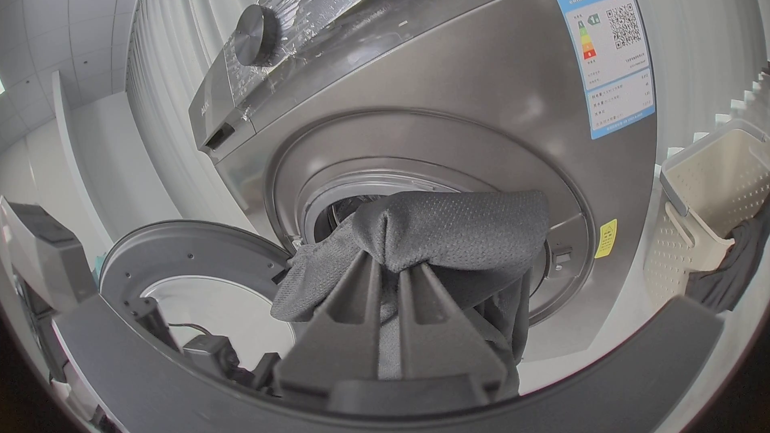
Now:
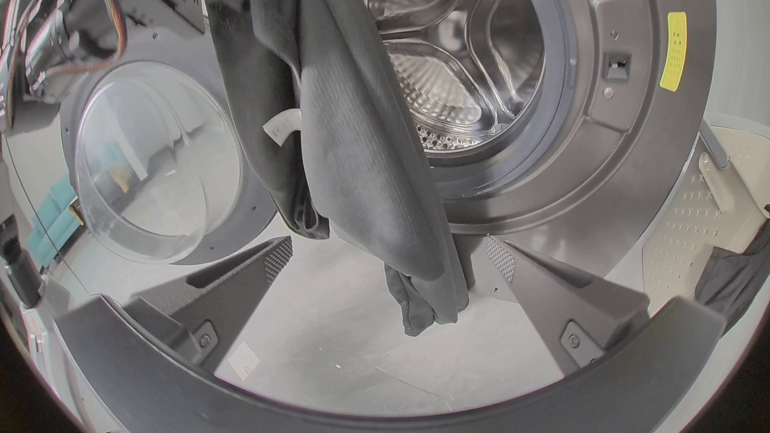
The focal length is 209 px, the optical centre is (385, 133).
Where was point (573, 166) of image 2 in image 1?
[544, 298]
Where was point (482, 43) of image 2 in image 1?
hidden
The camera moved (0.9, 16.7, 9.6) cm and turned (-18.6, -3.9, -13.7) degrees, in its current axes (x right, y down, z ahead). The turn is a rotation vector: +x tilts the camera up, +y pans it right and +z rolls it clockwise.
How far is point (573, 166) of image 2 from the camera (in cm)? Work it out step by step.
In image 1: (544, 298)
Lens distortion: too large to triangulate
Depth by eye ≈ 14.6 cm
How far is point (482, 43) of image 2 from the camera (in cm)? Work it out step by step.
In image 1: hidden, so can't triangulate
Depth by eye ≈ 38.6 cm
